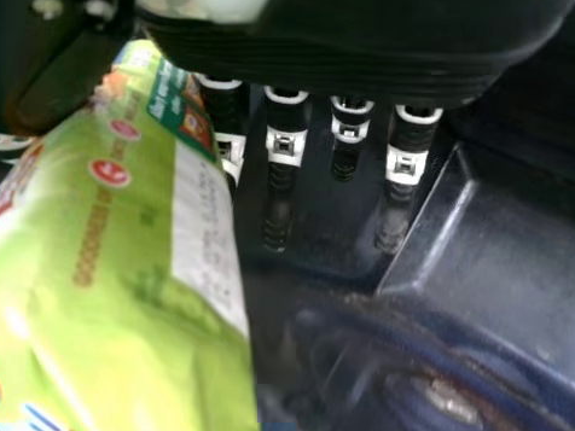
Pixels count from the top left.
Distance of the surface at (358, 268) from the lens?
around 37.6 centimetres
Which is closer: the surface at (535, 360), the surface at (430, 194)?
the surface at (535, 360)
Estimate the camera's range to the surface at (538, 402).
around 29.7 centimetres
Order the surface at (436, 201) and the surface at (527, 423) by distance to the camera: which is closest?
the surface at (527, 423)
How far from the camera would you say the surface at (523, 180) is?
around 34.4 centimetres
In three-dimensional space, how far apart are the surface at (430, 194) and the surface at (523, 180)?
around 8.6 centimetres
